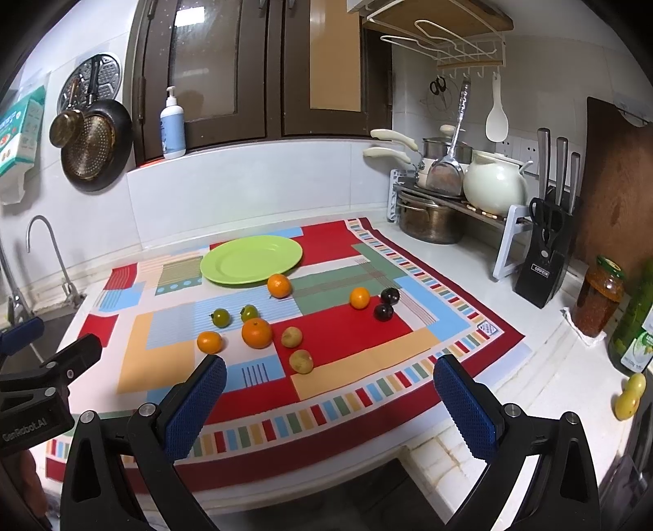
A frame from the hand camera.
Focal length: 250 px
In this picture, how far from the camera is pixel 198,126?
19 inches

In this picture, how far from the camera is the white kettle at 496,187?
15 inches

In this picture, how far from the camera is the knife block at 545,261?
13 inches

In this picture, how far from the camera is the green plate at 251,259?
20 inches

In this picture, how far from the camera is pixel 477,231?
26 inches

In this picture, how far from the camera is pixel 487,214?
17 inches

